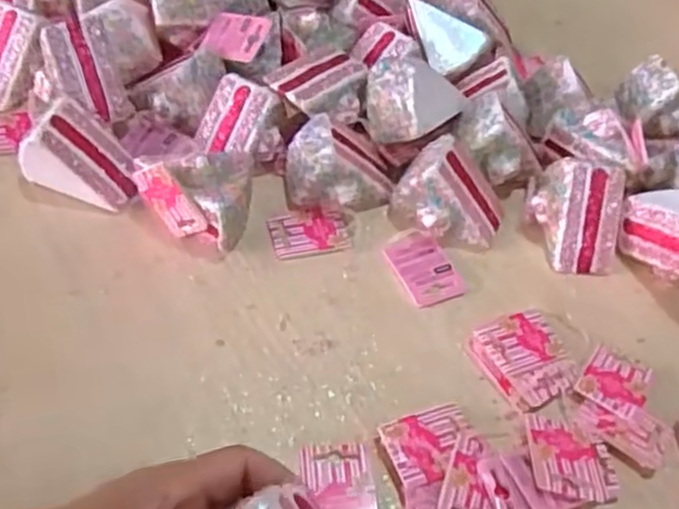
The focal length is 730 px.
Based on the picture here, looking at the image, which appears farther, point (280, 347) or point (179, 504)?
point (280, 347)

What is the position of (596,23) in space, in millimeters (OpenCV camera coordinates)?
(308, -277, 883)

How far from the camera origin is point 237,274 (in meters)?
0.581

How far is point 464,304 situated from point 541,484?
6.27 inches

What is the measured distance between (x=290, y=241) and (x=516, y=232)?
0.650ft

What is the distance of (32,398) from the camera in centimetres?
49.3

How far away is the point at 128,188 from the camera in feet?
2.015

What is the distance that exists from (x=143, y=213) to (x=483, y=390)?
0.311 meters

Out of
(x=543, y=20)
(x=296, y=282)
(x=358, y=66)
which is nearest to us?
(x=296, y=282)

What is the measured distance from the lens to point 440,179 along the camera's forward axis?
1.910ft

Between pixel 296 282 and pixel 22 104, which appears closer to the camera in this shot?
pixel 296 282

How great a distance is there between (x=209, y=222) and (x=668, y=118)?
46.0 centimetres

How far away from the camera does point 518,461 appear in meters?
0.480

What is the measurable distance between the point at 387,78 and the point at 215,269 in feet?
0.723

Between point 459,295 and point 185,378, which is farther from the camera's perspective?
point 459,295

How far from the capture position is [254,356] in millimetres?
533

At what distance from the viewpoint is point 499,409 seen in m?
0.526

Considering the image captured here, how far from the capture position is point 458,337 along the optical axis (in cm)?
55.9

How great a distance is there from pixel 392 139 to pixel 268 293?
18.3 cm

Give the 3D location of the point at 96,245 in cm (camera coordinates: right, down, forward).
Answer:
(-19.3, -0.7, 58.1)

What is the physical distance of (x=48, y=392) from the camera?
0.497 meters

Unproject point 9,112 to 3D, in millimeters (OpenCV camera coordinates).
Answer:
(-300, -130, 666)

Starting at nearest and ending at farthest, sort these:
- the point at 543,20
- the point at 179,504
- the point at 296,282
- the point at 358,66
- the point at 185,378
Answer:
the point at 179,504 < the point at 185,378 < the point at 296,282 < the point at 358,66 < the point at 543,20
